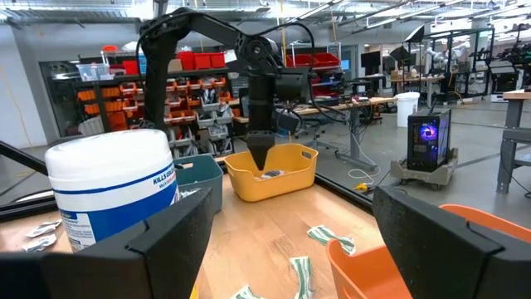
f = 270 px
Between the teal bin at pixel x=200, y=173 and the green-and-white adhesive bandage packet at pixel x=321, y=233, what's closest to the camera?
green-and-white adhesive bandage packet
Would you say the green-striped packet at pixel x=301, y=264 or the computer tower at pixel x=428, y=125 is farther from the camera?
computer tower
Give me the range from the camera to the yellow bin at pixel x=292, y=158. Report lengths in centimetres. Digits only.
70.2
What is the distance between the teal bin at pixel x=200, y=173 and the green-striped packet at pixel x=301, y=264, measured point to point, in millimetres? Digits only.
390
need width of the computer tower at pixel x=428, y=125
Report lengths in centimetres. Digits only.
37.8
